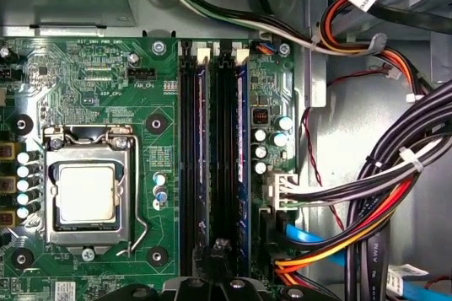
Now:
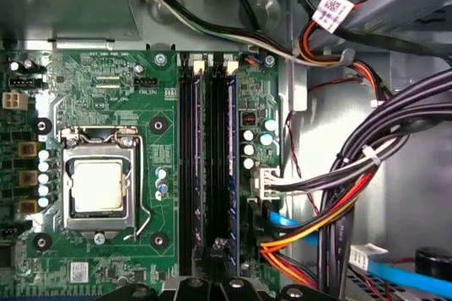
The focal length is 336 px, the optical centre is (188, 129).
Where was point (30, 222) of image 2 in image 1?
[8, 235]
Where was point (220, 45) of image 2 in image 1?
[227, 32]
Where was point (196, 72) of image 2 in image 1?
[200, 62]
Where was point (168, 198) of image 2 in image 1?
[167, 208]
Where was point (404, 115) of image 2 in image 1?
[450, 112]
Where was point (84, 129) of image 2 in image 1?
[71, 128]
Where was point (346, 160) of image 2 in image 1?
[378, 165]
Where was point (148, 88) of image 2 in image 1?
[145, 80]
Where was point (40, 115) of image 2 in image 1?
[19, 112]
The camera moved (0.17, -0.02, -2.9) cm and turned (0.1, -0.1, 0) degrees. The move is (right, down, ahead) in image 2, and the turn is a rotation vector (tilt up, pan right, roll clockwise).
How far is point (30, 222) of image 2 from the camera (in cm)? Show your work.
Same point in image 1: (8, 235)
Lens distortion: small
Corrected for the turn = (8, 235) rotated by (-0.1, 0.1, 0) degrees = (9, 236)
Shift in x = 9 - 30 = -21 px
Pixels from centre = 9 - 188 = -179 px
Depth = (focal length * move right - pixels from centre * move ahead) / shift = (336 * 0.17 - (-179) * (-2.9)) / (-21) = (57.12 - 519.1) / (-21) = -461.98 / (-21) = 22.0 cm
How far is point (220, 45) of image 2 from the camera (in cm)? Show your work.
Same point in image 1: (227, 32)
Lens distortion: small
Corrected for the turn = (227, 32) rotated by (-0.1, 0.1, 0) degrees = (228, 33)
Shift in y = 33 - 45 = -12 px
Pixels from centre = 33 - 129 = -96 px
Depth = (focal length * move down - pixels from centre * move ahead) / shift = (336 * (-0.02) - (-96) * (-2.9)) / (-12) = (-6.72 - 278.4) / (-12) = -285.12 / (-12) = 23.8 cm
